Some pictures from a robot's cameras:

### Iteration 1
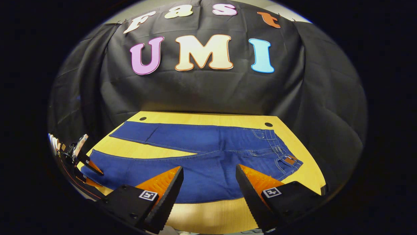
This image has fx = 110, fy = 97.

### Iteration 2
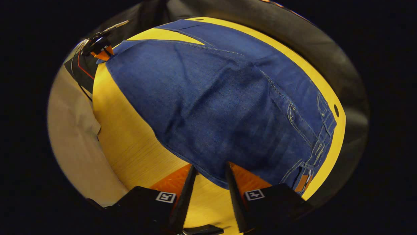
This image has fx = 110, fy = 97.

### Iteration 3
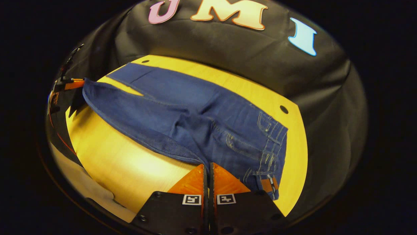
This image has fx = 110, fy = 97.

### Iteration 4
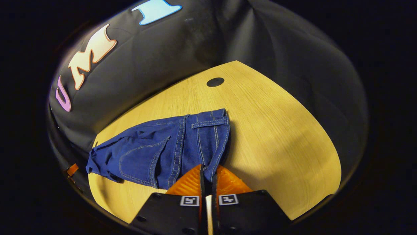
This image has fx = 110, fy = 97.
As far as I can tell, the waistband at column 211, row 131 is eighteen centimetres from the camera.
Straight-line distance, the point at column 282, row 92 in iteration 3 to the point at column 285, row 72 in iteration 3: fifteen centimetres.
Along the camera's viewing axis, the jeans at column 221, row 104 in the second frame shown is sixteen centimetres out.
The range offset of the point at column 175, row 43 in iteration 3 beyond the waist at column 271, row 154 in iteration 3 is twenty-one centimetres.
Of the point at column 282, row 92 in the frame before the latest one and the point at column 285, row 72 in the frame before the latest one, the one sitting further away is the point at column 282, row 92 in the frame before the latest one.
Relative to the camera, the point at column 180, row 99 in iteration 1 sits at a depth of seventy-four centimetres.
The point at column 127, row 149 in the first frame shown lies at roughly thirty-six centimetres from the camera.
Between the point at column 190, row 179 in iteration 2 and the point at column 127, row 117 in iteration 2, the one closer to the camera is the point at column 190, row 179 in iteration 2.
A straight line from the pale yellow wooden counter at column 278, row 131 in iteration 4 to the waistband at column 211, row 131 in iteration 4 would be twelve centimetres long.
